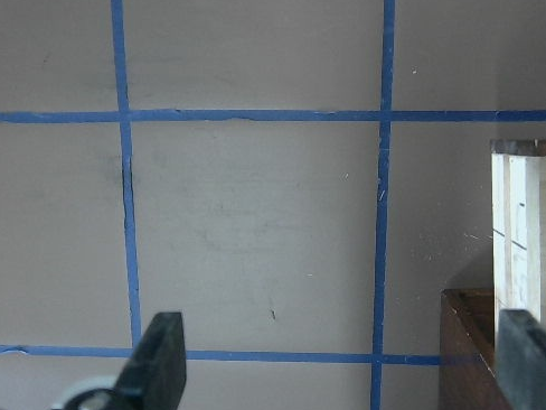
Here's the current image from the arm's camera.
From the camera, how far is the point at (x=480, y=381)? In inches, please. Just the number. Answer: 14.9
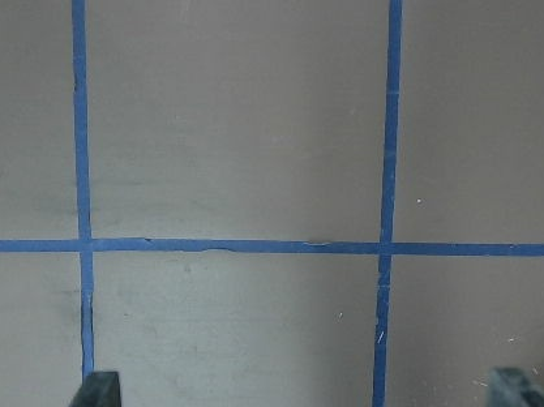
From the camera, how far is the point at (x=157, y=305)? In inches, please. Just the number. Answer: 19.1
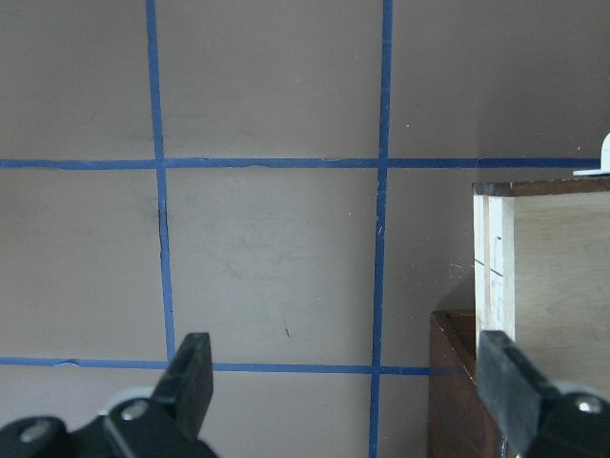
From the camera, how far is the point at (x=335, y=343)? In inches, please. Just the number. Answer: 19.9
